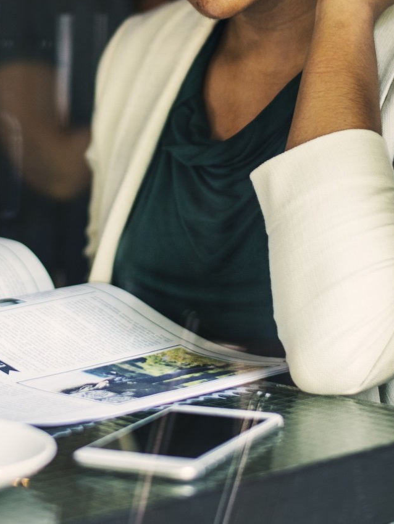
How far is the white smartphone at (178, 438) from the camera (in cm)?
95.7
